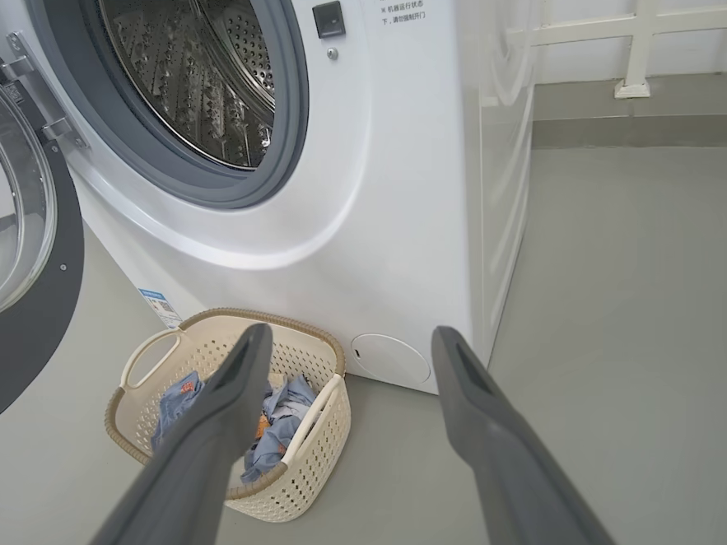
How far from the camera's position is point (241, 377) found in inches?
3.26

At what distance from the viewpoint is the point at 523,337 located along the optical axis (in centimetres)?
58.9

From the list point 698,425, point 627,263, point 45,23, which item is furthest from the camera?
point 627,263

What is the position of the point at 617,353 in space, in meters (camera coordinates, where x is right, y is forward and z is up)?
(0.326, 0.540, -0.105)

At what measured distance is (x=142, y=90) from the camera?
0.501 metres

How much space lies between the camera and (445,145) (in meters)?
0.297

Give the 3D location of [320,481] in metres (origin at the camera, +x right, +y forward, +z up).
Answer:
(-0.048, 0.457, -0.236)

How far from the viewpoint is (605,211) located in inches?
30.21

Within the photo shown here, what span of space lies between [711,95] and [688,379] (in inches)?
28.08

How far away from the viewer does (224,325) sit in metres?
0.585

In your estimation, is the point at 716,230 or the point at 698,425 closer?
the point at 698,425

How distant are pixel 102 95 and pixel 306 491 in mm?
508

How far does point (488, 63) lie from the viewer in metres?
0.313

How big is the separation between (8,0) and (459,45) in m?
0.450

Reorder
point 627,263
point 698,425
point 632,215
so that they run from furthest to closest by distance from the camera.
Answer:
point 632,215 → point 627,263 → point 698,425

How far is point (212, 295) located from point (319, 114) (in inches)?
13.63

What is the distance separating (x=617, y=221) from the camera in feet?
2.426

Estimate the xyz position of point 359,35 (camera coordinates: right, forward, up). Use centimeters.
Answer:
(-0.3, 27.9, 16.3)

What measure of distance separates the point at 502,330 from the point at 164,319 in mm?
579

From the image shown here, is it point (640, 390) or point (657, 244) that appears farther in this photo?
point (657, 244)

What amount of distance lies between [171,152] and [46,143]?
0.136 m

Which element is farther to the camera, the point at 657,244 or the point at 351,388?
the point at 657,244

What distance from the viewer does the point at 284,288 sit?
49.7cm
